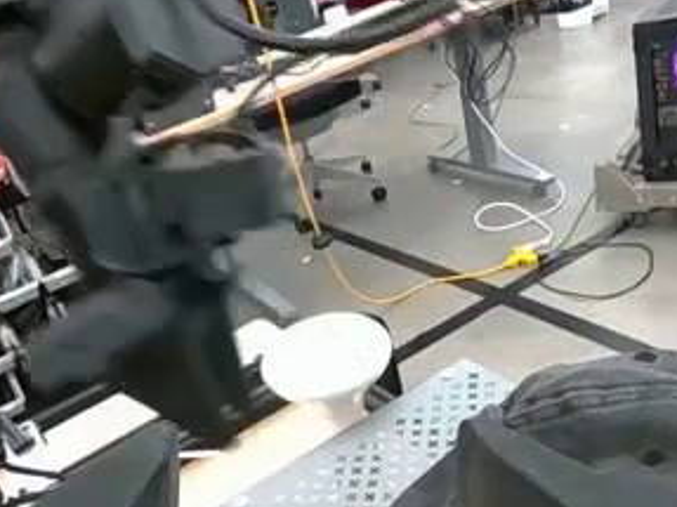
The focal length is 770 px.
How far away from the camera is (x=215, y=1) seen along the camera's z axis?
0.312 meters

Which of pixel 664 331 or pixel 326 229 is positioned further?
pixel 326 229

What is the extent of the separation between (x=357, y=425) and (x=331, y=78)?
7.269 feet

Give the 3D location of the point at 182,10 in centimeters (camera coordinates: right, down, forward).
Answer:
(-6.2, -9.5, 30.1)

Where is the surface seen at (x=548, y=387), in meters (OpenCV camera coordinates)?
(0.089, 0.058, 0.335)

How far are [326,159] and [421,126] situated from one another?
0.607 meters

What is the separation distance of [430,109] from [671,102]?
1.998 m

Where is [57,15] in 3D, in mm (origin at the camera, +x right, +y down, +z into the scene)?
(-118, -100, 313)

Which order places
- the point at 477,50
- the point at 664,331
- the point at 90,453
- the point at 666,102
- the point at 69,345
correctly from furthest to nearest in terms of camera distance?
the point at 477,50 → the point at 666,102 → the point at 664,331 → the point at 90,453 → the point at 69,345

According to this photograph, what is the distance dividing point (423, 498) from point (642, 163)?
2.554 metres

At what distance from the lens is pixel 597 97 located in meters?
3.940

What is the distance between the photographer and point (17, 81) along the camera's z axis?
32.4 cm

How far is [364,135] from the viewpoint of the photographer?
429.1 centimetres

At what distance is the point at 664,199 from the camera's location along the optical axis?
2624 mm

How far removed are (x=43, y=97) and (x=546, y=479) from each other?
29.9 cm

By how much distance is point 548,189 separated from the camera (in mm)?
3125

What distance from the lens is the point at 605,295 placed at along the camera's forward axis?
7.822 feet

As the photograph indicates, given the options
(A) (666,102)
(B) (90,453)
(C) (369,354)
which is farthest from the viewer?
(A) (666,102)

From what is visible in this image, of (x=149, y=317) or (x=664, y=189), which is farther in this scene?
(x=664, y=189)

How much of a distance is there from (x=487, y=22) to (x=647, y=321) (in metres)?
1.306

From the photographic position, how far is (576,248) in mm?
2668

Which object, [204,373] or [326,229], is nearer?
[204,373]

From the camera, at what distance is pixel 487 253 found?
2.778m
